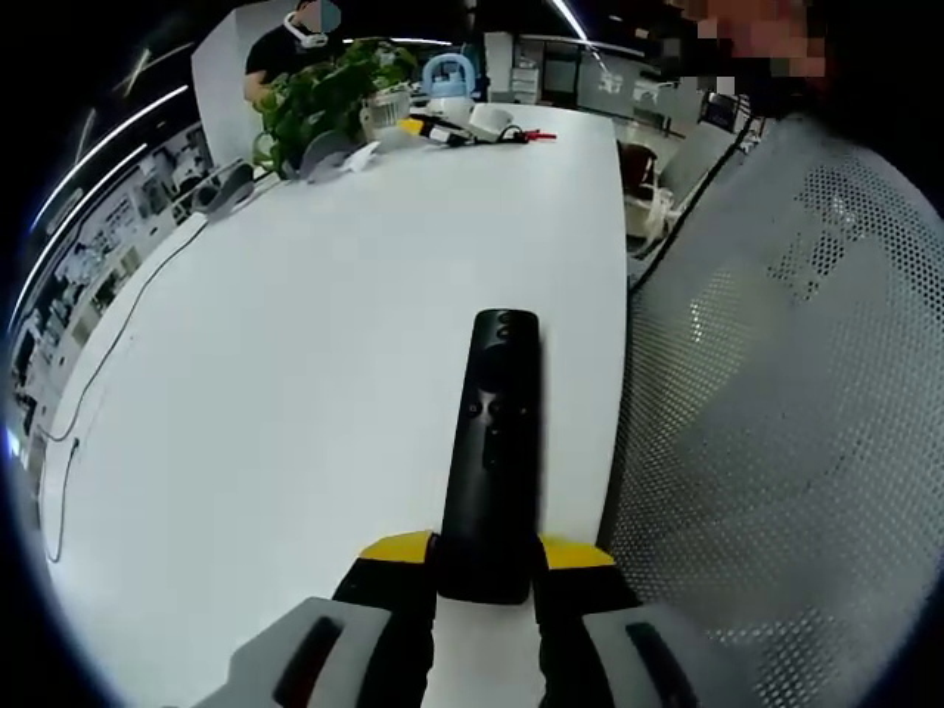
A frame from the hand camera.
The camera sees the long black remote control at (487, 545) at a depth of 10 centimetres.
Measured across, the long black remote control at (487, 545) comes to 4 centimetres.
